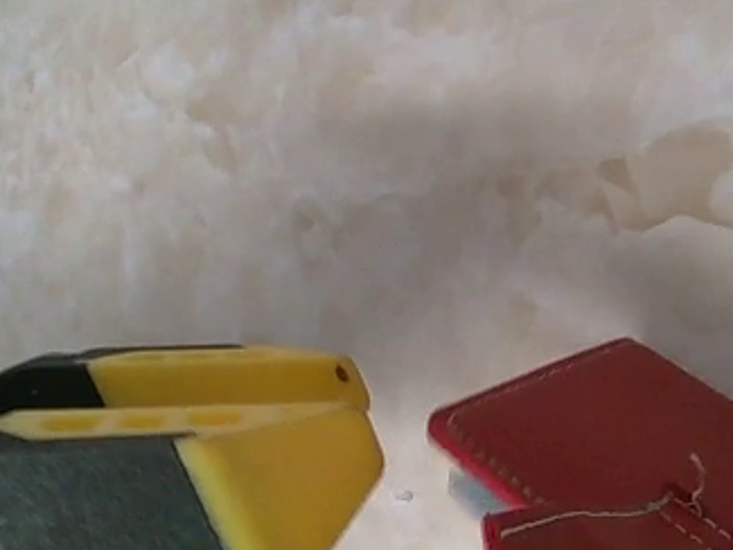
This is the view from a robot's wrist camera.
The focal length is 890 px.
**Question:** The point at (677, 251) nearer to the lens than the point at (517, 179)? True or false?
**Answer:** true

**Question:** Need depth of the point at (425, 181) from the camera. Answer in a sentence.
**Answer:** The z-distance from the camera to the point at (425, 181) is 292 millimetres.

**Question:** From this vantage point, how far off is the point at (407, 102)? Answer in a sentence.
**Answer:** From the viewpoint of this photo, the point at (407, 102) is 302 millimetres away.

**Question:** Estimate the camera's range to the point at (28, 152). Answer in a sentence.
**Answer:** The distance between the lens and the point at (28, 152) is 517 millimetres.

**Question:** Report the depth value at the point at (131, 149). Answer in a sentence.
**Answer:** From the look of it, the point at (131, 149) is 435 millimetres from the camera.

**Question:** depth from camera for the point at (71, 104)
Answer in a sentence.
**Answer:** From where the picture was taken, the point at (71, 104) is about 486 millimetres away.

**Question:** Tell me the distance between the point at (677, 251) and the point at (425, 181). Answer in a sentence.
**Answer:** The point at (677, 251) and the point at (425, 181) sit about 96 millimetres from each other.

